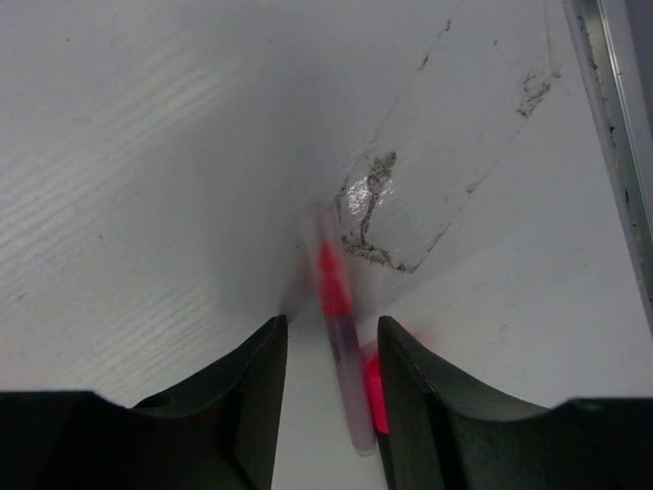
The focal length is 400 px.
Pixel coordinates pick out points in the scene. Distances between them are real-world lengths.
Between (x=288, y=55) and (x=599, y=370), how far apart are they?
0.202 m

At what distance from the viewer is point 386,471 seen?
188 mm

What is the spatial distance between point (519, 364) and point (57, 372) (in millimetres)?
191

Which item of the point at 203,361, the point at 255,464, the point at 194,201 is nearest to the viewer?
the point at 255,464

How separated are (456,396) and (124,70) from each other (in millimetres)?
119

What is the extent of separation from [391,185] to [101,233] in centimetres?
9.6

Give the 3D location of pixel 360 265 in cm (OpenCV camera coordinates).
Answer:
(1.0, 0.5, 14.9)

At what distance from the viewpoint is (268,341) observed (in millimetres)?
117

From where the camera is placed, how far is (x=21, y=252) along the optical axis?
0.125 m

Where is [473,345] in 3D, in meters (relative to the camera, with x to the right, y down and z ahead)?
(0.061, 0.041, 0.175)

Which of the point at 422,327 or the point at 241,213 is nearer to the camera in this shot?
the point at 241,213

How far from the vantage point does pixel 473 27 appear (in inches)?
4.86

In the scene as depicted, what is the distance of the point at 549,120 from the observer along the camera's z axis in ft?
0.461

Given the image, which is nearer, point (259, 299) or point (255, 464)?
point (255, 464)

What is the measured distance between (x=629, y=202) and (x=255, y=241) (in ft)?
0.497

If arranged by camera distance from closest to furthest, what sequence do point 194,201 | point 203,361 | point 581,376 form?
point 194,201 → point 203,361 → point 581,376

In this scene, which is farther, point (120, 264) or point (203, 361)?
point (203, 361)

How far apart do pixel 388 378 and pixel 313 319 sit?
45mm

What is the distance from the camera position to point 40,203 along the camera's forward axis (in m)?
0.120

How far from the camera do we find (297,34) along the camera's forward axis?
0.115 metres

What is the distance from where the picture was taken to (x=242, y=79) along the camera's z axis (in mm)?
117

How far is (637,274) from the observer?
0.586ft

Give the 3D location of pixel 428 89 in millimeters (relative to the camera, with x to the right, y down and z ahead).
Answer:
(30, -52, 128)
